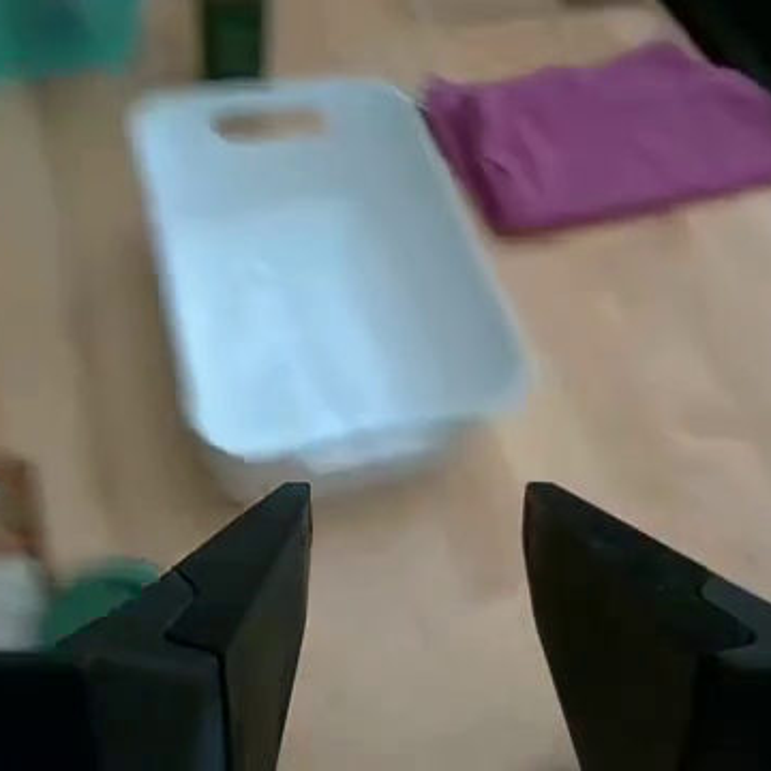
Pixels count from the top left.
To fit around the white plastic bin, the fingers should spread 14 cm.
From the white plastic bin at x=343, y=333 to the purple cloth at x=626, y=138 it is 25 cm.
